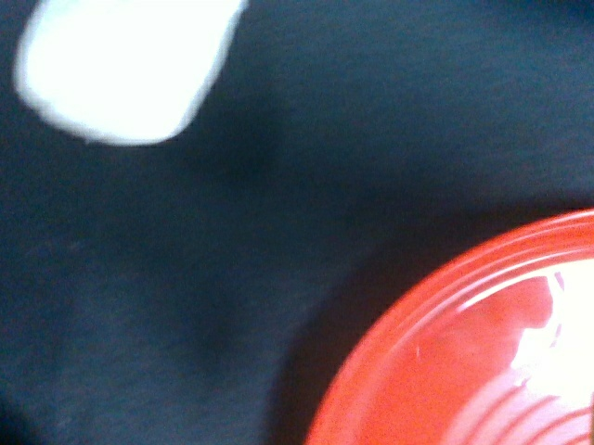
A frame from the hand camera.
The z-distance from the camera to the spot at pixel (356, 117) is 16.2cm.
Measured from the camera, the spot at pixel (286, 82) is 16.2cm away.
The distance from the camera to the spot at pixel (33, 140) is 16.4cm.
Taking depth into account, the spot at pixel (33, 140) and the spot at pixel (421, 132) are 11.1cm apart.
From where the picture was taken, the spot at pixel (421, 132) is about 16.1cm away.
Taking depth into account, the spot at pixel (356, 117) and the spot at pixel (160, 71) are 5.6cm apart.
